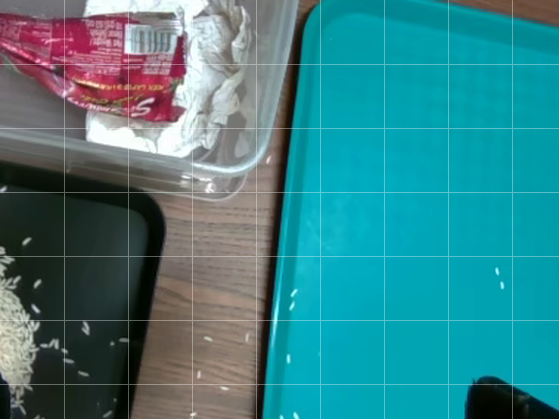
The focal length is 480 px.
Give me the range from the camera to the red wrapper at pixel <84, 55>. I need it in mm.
279 mm or so.
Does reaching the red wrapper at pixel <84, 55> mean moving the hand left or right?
Hmm, left.
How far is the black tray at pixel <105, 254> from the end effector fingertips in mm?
My estimate: 241 mm.
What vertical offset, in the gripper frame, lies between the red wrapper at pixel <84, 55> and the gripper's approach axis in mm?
Shift 39 mm up to line up.
